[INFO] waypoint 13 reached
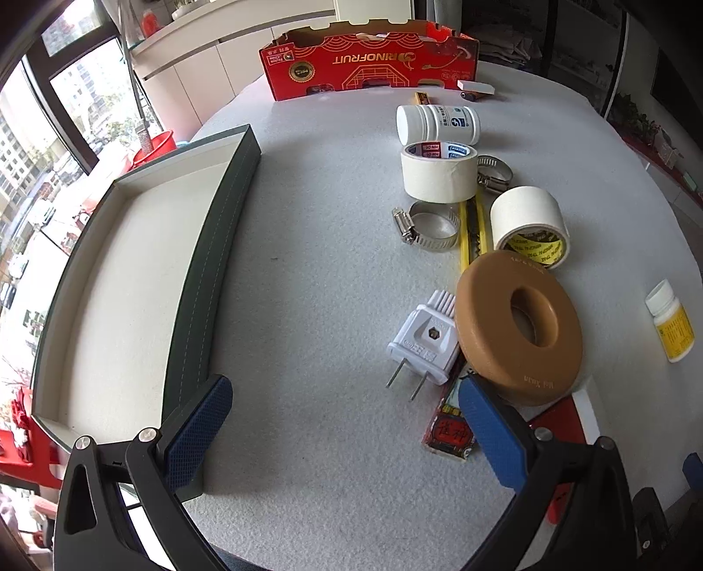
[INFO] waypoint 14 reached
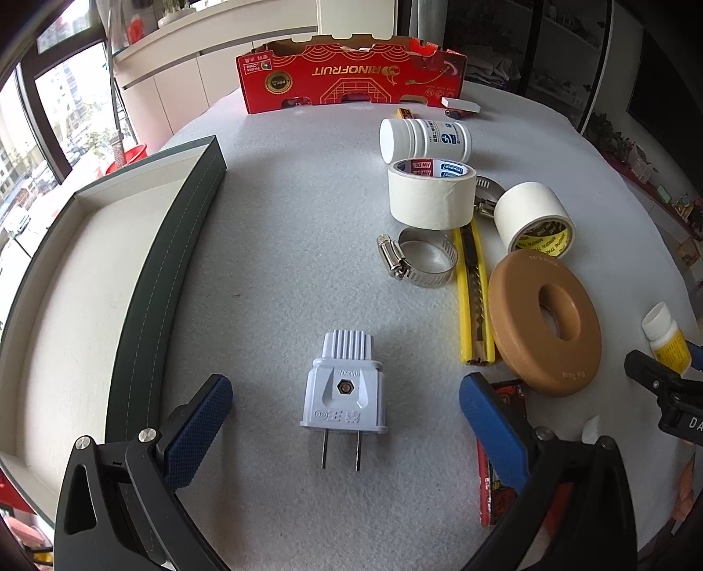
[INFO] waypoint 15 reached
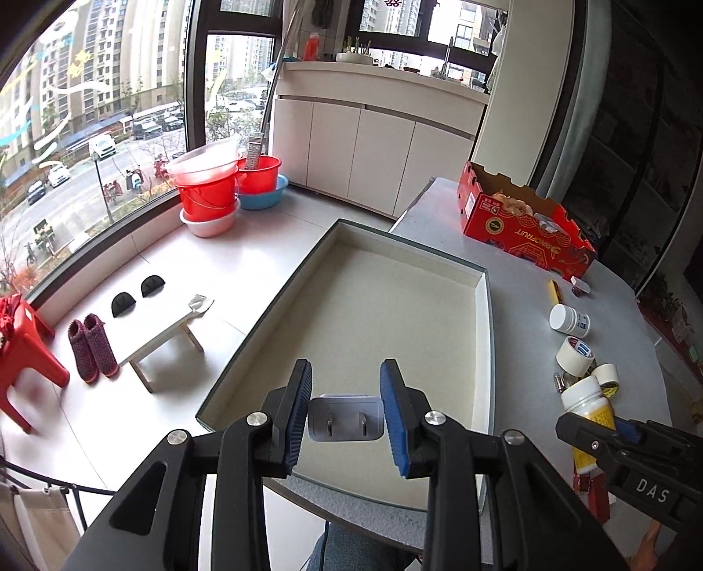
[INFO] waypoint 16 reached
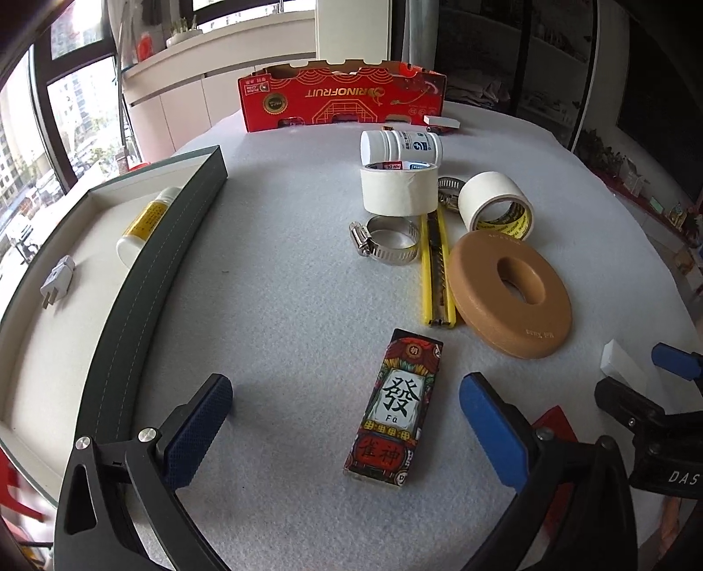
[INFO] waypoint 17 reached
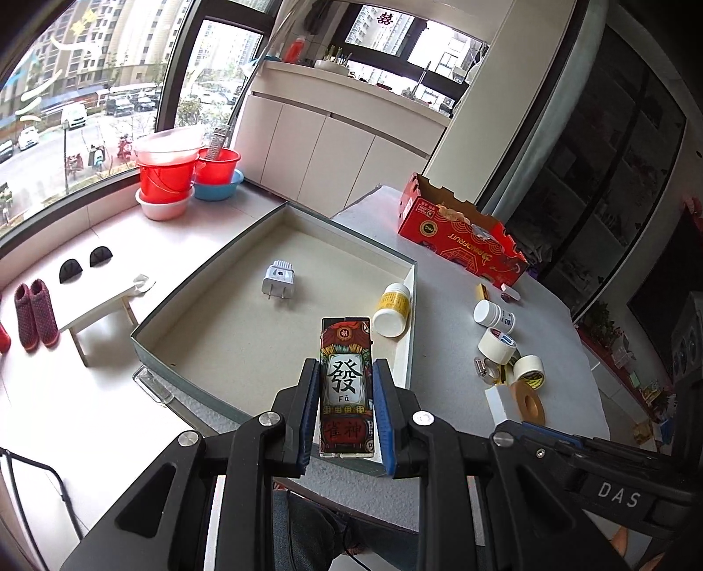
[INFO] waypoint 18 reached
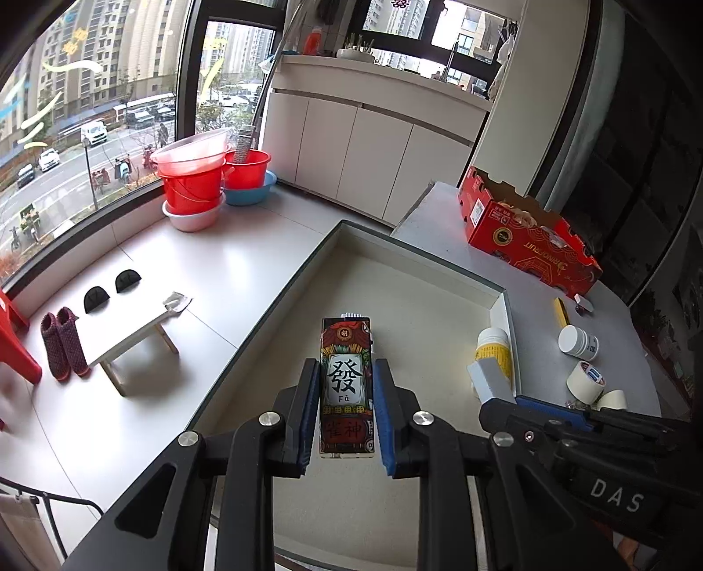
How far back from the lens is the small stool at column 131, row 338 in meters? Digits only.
0.514

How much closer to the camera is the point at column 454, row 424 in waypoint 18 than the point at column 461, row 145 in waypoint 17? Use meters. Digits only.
0.727

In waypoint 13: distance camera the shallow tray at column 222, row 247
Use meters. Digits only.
0.163

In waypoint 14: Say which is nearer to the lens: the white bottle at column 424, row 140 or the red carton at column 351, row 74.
white bottle

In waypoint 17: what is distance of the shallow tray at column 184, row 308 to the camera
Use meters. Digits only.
0.208

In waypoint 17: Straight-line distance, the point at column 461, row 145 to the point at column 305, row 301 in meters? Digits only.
1.038

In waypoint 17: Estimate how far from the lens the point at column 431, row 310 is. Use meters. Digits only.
0.366

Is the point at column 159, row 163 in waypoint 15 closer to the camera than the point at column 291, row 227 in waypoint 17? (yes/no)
no

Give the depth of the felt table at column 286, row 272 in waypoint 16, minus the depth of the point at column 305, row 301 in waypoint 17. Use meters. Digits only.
-0.129

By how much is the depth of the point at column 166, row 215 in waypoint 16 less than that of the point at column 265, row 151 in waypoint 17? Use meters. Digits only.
1.242

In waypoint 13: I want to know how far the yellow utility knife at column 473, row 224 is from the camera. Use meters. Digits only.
0.154

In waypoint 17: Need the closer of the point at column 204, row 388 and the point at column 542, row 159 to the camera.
point at column 204, row 388

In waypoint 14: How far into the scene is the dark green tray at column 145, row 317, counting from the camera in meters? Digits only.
0.100

